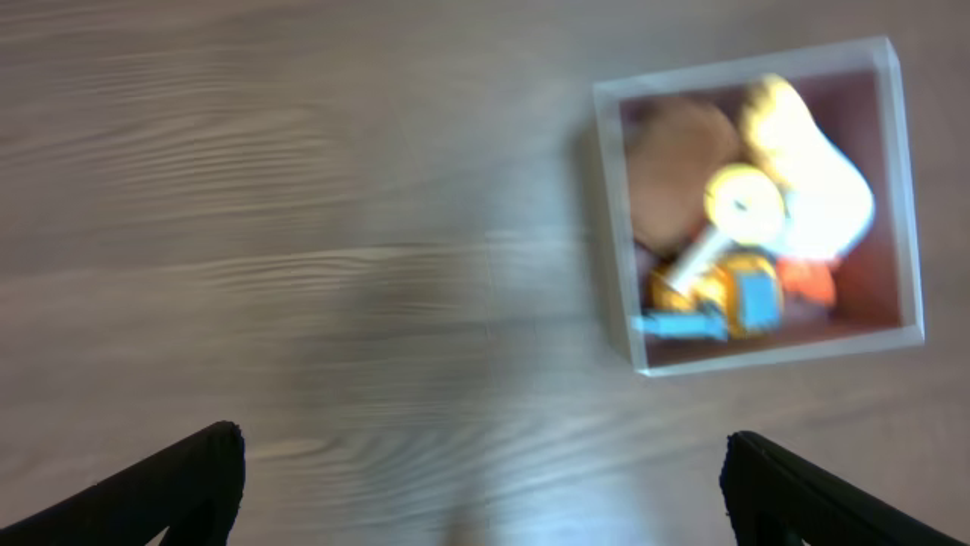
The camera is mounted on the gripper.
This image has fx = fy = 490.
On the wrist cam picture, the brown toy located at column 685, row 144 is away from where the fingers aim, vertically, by four millimetres up.
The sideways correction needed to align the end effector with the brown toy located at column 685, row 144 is one hundred thirty-six millimetres to the right.
